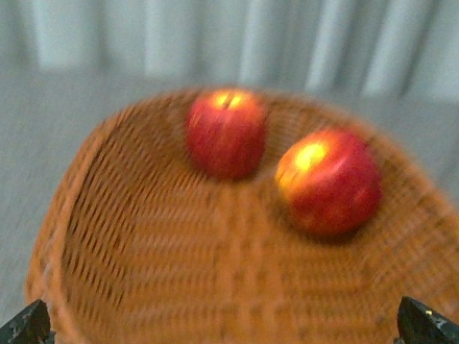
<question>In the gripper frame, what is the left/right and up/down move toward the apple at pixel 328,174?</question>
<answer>3.4 in right, then 1.5 in down</answer>
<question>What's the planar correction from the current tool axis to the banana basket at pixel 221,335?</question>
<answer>0.6 in right, then 4.0 in down</answer>
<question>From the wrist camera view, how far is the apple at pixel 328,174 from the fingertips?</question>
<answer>7.4 in</answer>
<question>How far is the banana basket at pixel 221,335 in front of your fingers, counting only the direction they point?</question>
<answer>3.5 in</answer>
